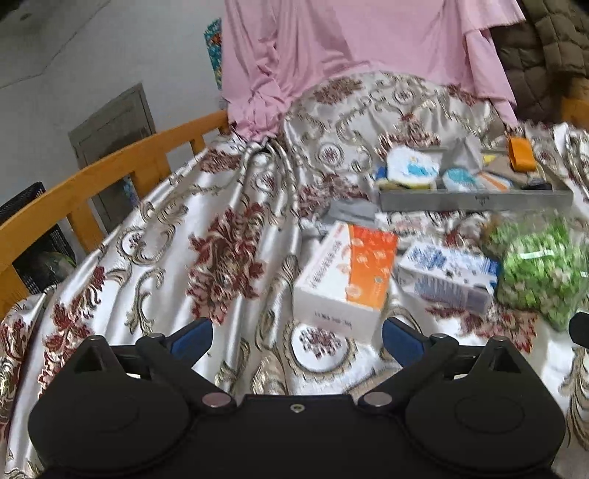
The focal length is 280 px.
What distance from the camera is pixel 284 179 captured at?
1.606 feet

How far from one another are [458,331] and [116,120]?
1927mm

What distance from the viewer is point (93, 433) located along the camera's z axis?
3.7 centimetres

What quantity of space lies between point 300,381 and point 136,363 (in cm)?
13.1

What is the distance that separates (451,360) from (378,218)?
0.361m

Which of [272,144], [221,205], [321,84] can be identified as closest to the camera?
[221,205]

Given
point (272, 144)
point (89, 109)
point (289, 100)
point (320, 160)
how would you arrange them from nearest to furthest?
point (320, 160)
point (272, 144)
point (289, 100)
point (89, 109)

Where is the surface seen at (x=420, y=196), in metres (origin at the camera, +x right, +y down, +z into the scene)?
(0.189, -0.089, 0.386)

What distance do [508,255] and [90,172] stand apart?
627mm

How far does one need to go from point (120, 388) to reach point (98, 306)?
254mm

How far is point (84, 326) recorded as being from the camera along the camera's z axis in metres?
0.214

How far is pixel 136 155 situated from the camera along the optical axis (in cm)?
49.3

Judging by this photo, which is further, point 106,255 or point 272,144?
point 272,144

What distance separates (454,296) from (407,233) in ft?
0.355

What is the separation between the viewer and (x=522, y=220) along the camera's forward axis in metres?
0.247

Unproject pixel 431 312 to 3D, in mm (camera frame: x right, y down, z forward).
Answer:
(130, 57, 242)

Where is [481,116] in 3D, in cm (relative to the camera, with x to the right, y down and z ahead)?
(47.7, -35.7, 53.1)

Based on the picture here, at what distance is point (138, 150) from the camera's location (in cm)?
49.7

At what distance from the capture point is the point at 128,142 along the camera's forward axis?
1.394 metres

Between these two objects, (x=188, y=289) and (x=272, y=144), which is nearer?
(x=188, y=289)

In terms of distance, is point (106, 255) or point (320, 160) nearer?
point (106, 255)

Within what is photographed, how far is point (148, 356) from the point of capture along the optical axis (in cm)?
7.6

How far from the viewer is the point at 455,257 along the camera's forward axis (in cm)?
26.7
